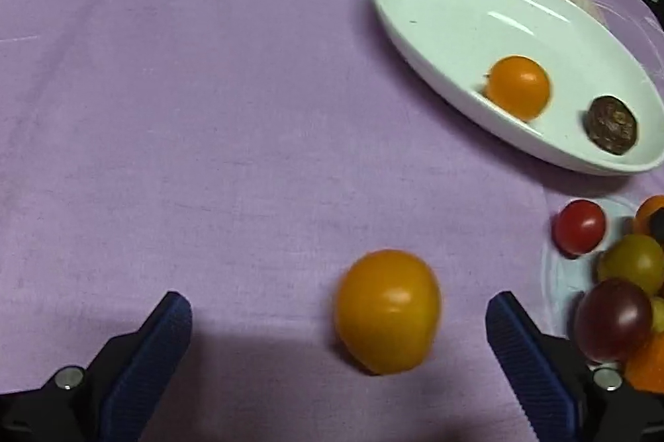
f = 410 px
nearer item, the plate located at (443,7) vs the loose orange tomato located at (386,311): The loose orange tomato
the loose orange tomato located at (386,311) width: 0.035 metres
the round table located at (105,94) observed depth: 0.171 metres
